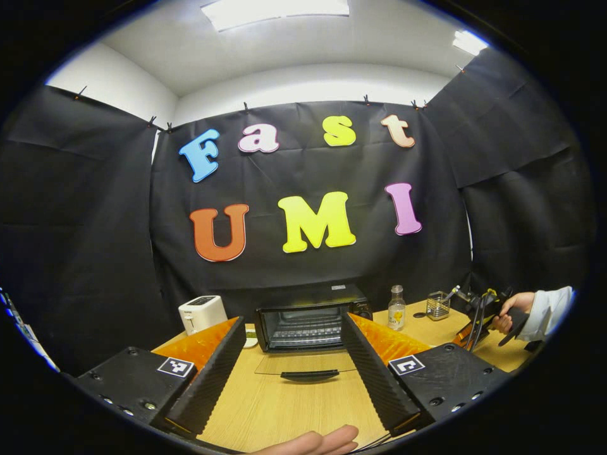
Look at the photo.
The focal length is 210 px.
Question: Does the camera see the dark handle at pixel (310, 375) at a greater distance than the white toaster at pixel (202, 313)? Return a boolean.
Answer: false

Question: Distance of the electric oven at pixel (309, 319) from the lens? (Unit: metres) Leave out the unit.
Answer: 0.666

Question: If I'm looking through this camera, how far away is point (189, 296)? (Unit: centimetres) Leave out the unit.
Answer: 83.5

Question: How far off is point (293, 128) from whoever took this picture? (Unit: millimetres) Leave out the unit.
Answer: 987

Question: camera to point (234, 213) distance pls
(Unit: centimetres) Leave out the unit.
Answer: 89.6

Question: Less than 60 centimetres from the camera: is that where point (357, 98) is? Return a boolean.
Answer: false

